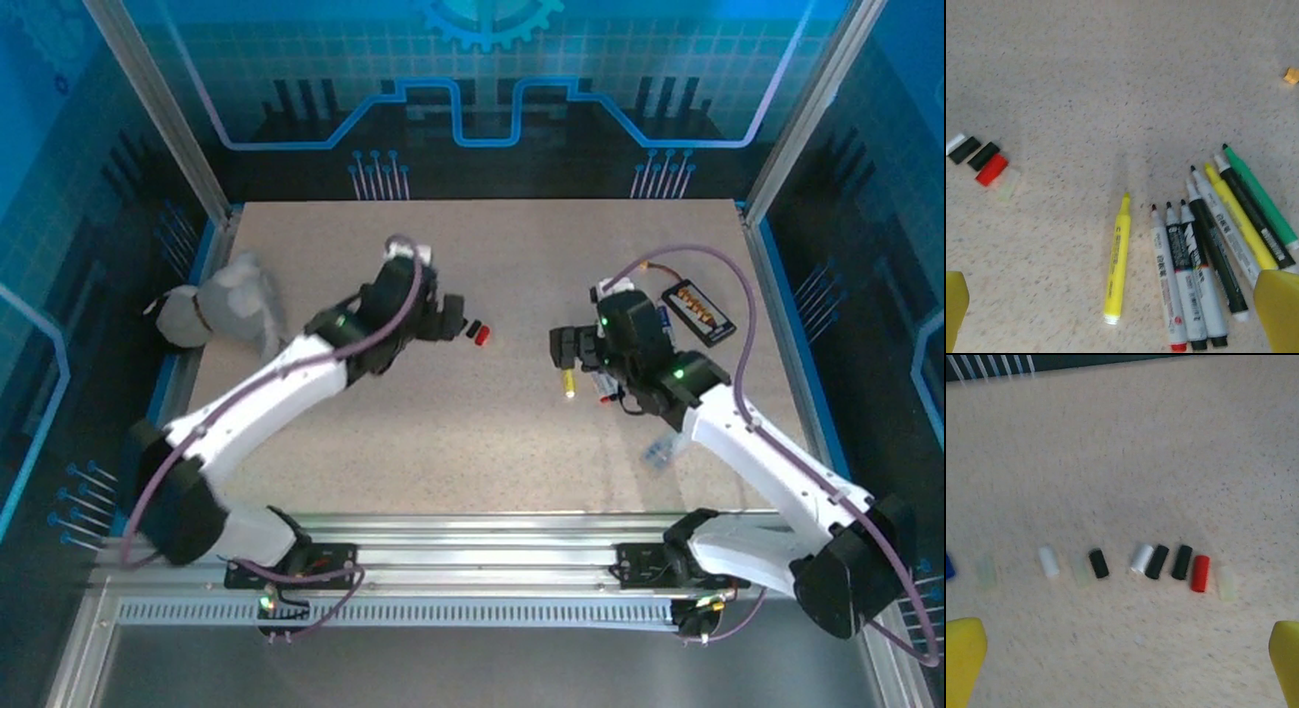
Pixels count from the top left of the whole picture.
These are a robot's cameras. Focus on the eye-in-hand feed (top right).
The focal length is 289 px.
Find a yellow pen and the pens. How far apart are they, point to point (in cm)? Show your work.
Yellow pen: at (1117, 257), depth ≈ 27.0 cm
Pens: at (1220, 250), depth ≈ 26.3 cm
Gap across the image ≈ 9.5 cm
Depth gap = 27.0 - 26.3 = 0.7 cm
Distance = sqrt(gap across the image^2 + depth gap^2) = sqrt(9.5^2 + 0.7^2) = 9.5 cm
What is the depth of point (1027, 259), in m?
0.29
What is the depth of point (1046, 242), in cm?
29.4
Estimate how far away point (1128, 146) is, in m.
0.33
